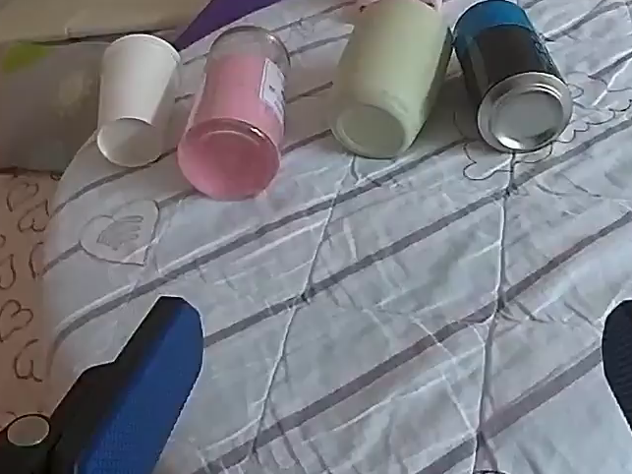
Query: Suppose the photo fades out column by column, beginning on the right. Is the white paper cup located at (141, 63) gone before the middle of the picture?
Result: no
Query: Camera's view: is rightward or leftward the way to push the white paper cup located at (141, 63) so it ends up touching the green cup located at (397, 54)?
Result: rightward
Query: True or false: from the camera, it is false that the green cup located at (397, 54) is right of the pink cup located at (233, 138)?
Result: false
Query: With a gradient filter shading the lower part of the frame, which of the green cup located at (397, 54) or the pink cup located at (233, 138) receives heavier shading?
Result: the pink cup
